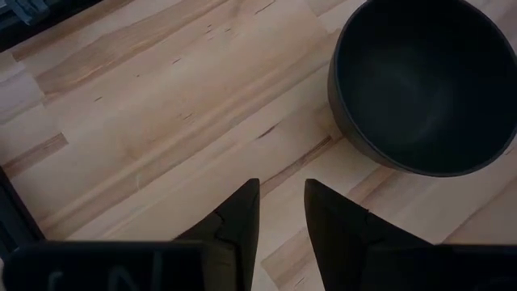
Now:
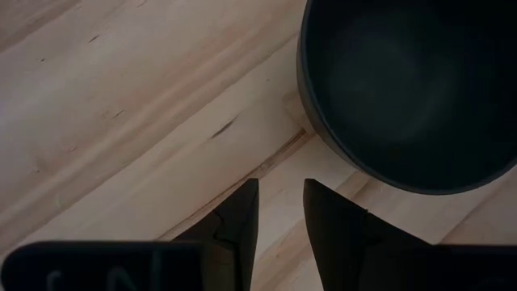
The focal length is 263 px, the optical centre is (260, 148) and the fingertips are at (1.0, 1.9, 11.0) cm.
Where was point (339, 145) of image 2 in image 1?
[367, 142]
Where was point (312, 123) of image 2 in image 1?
[340, 127]
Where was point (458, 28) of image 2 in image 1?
[452, 61]
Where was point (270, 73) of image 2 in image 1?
[304, 91]
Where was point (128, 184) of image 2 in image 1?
[192, 170]
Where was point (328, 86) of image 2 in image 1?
[351, 102]
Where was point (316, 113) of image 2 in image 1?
[345, 116]
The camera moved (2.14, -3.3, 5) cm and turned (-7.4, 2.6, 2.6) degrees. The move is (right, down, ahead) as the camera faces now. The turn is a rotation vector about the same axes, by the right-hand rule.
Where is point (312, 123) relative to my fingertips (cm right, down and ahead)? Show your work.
Match in image 1: (340, 127)
Lens distortion: small
Without the rotation = (340, 127) rotated by (7.4, -2.6, -2.6) degrees = (327, 89)
Parallax in y = 89 - 123 = -34 px
Pixels from centre = 89 - 148 = -59 px
Depth = (focal length · move down - pixels from centre · move ahead) / parallax = (263 · (-3.3) - (-59) · 5) / (-34) = (-867.9 - (-295)) / (-34) = -572.9 / (-34) = 16.8 cm
Right of the camera = (x - centre x) · depth / focal length = (312 - 260) · 16.8 / 263 = 3.3 cm
Down from the camera = (y - centre y) · depth / focal length = (123 - 148) · 16.8 / 263 = -1.6 cm
Offset = (right, down, depth) - fingertips = (3.3, -1.6, 16.8) - (1.0, 1.9, 11.0) = (2.3, -3.5, 5.8) cm
Between the fingers? no
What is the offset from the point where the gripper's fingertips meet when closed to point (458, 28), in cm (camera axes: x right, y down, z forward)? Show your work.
Match in image 1: (452, 61)
Lens distortion: small
Without the rotation = (452, 61) rotated by (7.4, -2.6, -2.6) degrees = (439, 16)
Parallax in x = 439 - 458 = -19 px
Pixels from centre = 439 - 260 = 179 px
Depth = (focal length · move right - pixels from centre · move ahead) / parallax = (263 · 2.14 - 179 · 5) / (-19) = (562.82 - 895) / (-19) = -332.18 / (-19) = 17.5 cm
Right of the camera ≈ 13.4 cm
Down from the camera ≈ -8.1 cm
Offset = (right, down, depth) - fingertips = (13.4, -8.1, 17.5) - (1.0, 1.9, 11.0) = (12.4, -10.0, 6.5) cm
Between the fingers? no
